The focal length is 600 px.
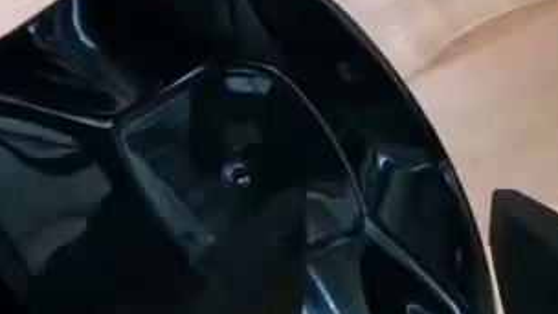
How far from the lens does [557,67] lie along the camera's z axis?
158 mm

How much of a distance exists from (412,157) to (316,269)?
0.025 m

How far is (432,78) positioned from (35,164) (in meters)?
0.100

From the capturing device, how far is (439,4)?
16.0cm

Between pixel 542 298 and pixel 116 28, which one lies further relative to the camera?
pixel 116 28

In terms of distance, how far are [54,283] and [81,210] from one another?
0.014 meters

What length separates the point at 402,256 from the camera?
0.332 feet

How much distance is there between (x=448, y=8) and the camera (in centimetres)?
16.0

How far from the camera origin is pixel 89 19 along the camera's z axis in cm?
10.2

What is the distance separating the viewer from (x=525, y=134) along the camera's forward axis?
157 mm

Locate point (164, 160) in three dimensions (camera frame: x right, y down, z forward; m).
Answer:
(-0.021, 0.000, 0.110)

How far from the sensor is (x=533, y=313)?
72 millimetres

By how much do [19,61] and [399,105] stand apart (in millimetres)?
67

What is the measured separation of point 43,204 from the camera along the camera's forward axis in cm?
11.1

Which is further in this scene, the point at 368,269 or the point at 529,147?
the point at 529,147

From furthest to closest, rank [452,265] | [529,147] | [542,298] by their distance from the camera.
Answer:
[529,147], [452,265], [542,298]

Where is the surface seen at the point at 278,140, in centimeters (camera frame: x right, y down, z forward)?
(0.0, -0.3, 10.5)

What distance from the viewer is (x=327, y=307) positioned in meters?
0.105

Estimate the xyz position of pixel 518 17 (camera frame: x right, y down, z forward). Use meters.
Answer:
(0.067, -0.039, 0.160)

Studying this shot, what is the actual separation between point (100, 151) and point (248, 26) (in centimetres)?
3.6

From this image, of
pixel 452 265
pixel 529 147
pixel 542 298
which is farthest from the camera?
pixel 529 147

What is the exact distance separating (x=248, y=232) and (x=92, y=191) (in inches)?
1.49
